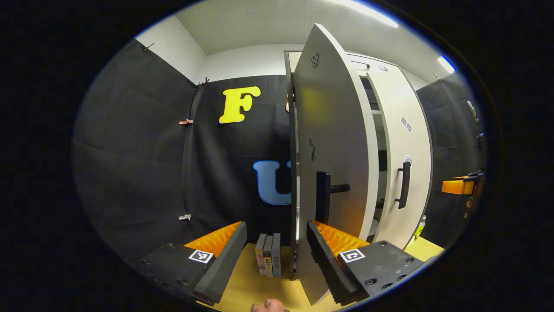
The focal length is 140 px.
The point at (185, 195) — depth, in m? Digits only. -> 0.724
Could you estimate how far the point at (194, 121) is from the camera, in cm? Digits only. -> 83.9
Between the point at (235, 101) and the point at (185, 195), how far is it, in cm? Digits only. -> 79.5
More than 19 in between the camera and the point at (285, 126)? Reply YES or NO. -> YES
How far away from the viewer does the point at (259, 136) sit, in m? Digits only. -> 0.843
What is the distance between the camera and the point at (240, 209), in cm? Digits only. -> 80.7
